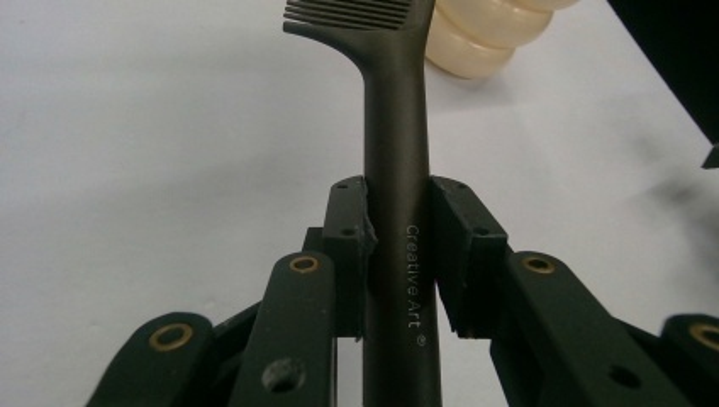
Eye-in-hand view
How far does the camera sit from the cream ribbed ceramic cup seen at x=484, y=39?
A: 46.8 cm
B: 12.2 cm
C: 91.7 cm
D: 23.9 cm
D
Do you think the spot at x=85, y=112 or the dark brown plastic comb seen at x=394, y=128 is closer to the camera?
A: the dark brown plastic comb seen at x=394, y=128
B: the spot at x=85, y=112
A
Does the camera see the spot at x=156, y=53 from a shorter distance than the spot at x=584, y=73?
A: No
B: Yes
B
